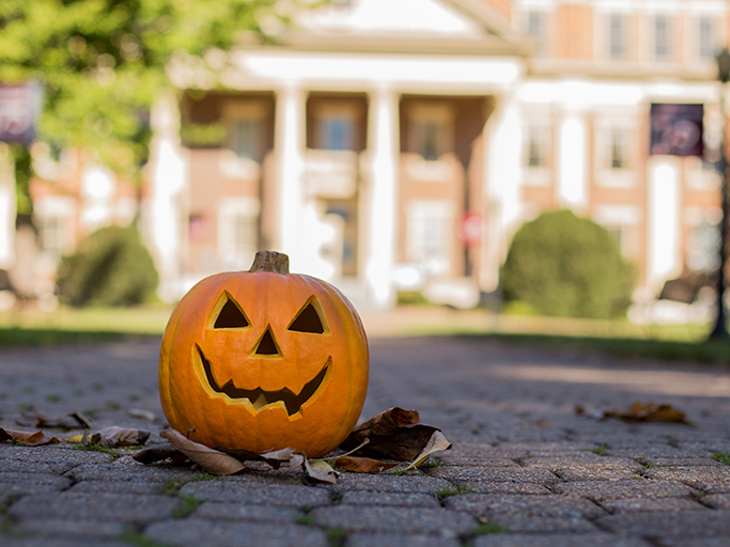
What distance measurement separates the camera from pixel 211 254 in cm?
2663

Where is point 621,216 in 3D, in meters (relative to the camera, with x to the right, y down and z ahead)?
(9.84, -2.19, 27.71)

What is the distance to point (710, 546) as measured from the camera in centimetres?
182

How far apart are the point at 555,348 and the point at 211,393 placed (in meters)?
8.60

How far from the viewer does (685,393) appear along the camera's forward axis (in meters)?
5.99

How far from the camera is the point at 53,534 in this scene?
1.76 metres

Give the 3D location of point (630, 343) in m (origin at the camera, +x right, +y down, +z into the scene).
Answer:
(3.62, 0.96, 9.87)

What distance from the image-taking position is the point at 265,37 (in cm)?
1388

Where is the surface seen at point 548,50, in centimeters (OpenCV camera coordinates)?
(734, -890, 2886)

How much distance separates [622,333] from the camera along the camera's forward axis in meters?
13.8

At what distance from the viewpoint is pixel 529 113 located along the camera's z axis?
2757 centimetres

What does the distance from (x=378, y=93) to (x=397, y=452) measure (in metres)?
22.7

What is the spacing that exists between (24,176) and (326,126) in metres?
14.7

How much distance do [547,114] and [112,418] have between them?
2598cm

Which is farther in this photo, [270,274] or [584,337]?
[584,337]

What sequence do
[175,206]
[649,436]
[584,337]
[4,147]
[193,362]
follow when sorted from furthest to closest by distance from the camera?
[175,206]
[4,147]
[584,337]
[649,436]
[193,362]

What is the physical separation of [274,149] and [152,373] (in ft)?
69.9

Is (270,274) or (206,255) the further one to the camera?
(206,255)

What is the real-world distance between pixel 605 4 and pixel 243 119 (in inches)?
593

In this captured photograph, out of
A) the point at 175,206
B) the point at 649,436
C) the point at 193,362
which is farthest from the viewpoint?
the point at 175,206

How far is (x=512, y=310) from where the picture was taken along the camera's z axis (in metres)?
18.3

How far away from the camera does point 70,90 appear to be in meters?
12.0

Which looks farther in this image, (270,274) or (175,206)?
(175,206)
